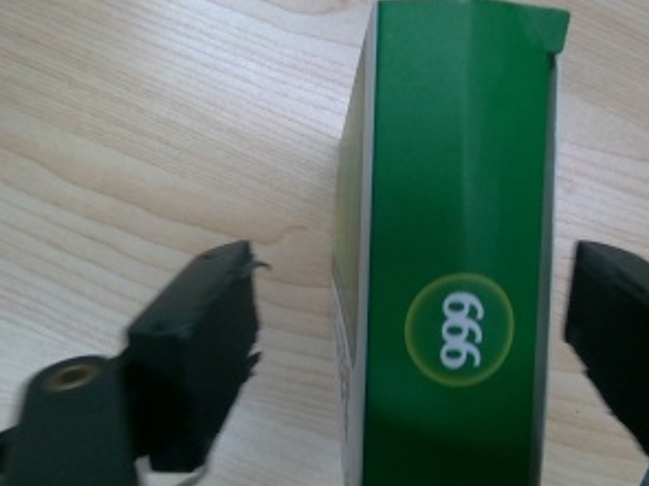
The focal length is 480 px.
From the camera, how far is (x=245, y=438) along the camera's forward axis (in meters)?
0.219

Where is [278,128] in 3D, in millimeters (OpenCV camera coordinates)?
(-19, -49, 207)

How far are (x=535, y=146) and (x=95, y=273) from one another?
0.194 meters

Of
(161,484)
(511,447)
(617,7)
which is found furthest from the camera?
(161,484)

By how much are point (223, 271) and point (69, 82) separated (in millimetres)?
164

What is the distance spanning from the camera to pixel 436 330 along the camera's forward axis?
0.079 meters

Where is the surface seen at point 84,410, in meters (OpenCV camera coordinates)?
(-0.028, 0.020, 0.060)

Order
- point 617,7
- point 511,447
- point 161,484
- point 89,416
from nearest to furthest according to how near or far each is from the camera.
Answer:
1. point 89,416
2. point 511,447
3. point 617,7
4. point 161,484

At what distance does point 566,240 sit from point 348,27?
134 millimetres

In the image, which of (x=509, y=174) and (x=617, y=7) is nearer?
(x=509, y=174)

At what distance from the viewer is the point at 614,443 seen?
21.4 cm

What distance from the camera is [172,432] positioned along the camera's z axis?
0.072 meters

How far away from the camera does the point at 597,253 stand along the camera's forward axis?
0.088 m

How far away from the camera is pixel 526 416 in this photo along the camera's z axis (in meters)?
0.080

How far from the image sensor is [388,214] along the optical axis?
79 millimetres

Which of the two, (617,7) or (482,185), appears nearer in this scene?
(482,185)

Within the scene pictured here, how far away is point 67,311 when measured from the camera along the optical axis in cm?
21.7

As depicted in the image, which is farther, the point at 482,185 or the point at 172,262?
the point at 172,262

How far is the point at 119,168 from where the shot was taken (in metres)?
0.210

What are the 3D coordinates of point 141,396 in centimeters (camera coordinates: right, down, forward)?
(-2.6, 2.2, 7.1)

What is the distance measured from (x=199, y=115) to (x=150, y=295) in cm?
8.0

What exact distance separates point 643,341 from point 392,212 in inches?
1.77

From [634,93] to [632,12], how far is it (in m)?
0.035
